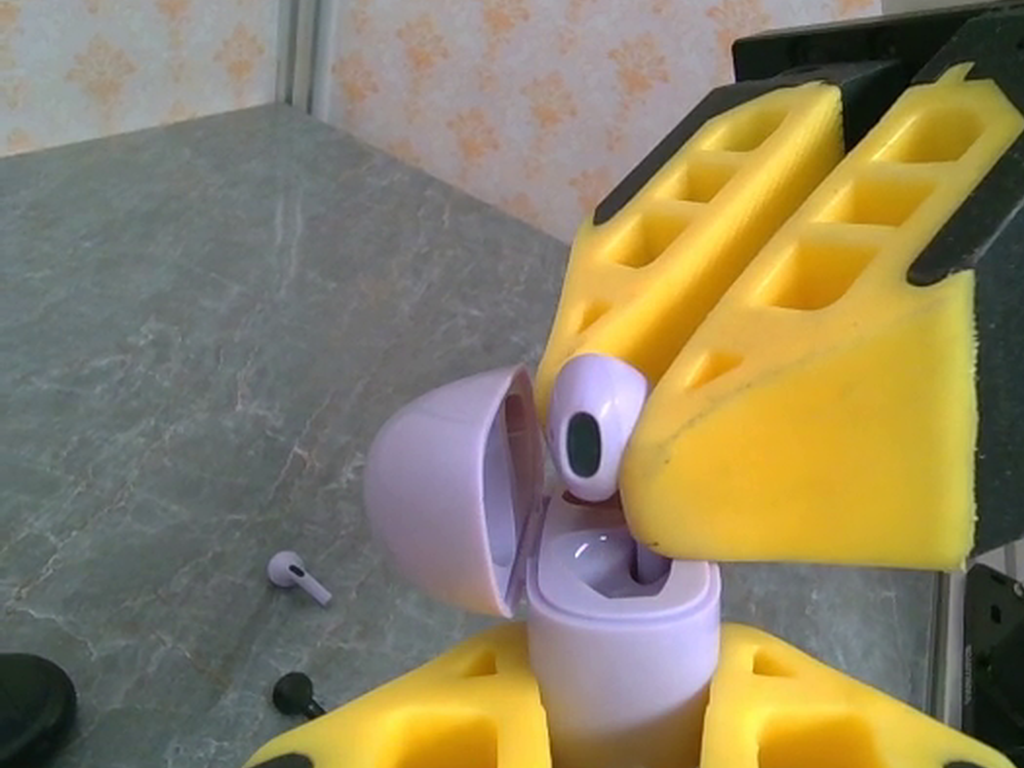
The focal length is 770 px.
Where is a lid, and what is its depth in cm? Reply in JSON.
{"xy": [453, 470], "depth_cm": 7.3}
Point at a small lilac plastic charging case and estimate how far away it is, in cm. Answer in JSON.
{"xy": [621, 616], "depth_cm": 7.1}
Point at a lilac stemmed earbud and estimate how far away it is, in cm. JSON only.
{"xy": [287, 572], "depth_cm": 34.4}
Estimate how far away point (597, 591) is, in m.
0.08
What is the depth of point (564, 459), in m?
0.08
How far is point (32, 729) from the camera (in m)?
0.26
